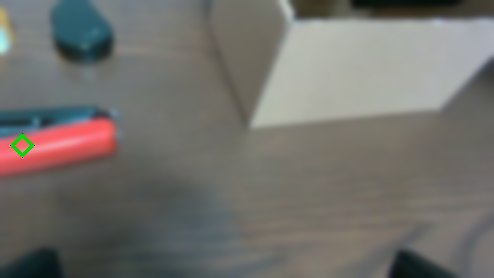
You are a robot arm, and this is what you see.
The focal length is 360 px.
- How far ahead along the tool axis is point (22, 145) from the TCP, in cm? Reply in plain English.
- About 11.6 centimeters.
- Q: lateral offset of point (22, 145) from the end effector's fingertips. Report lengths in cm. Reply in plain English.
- Approximately 11.7 centimeters to the left.
